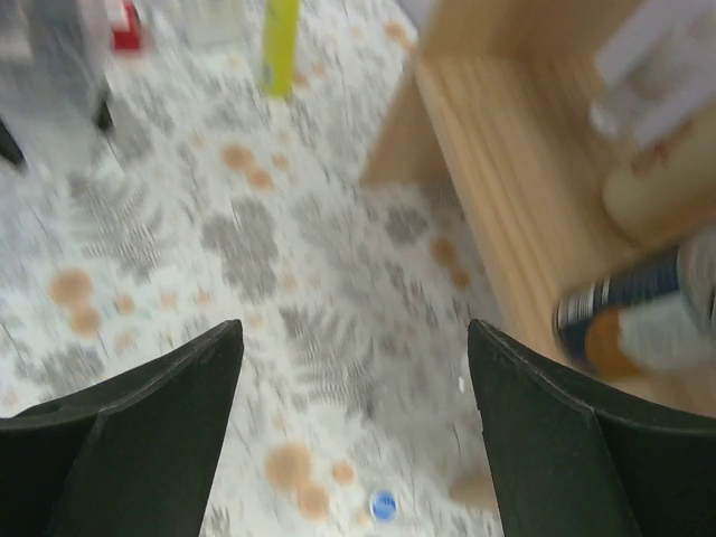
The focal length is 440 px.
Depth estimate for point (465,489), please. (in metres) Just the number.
0.441

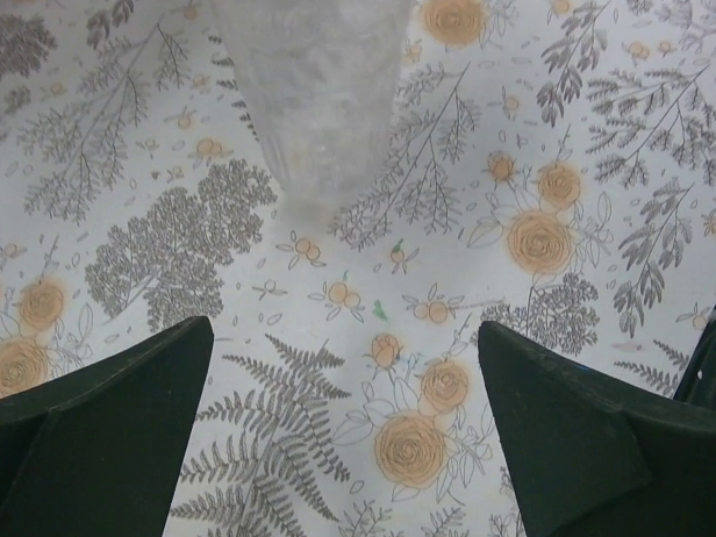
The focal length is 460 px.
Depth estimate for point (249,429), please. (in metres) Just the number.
0.256

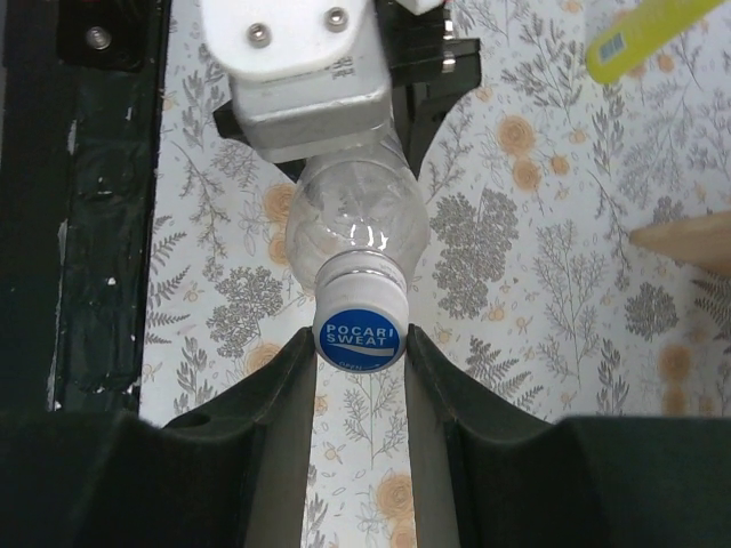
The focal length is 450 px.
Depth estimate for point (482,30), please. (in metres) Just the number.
0.447

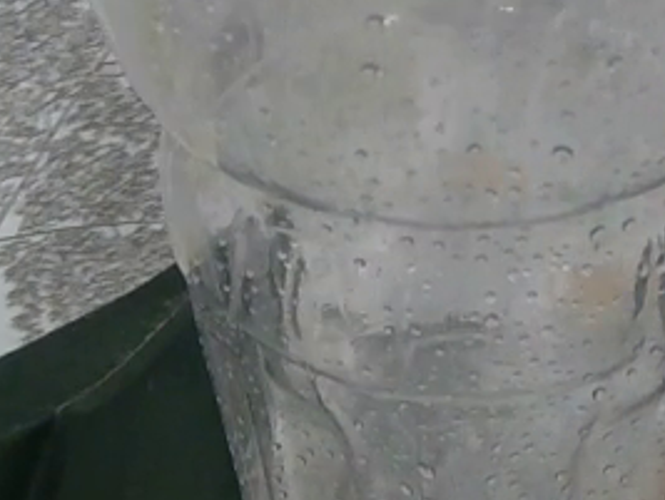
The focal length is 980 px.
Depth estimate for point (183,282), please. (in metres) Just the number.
0.119

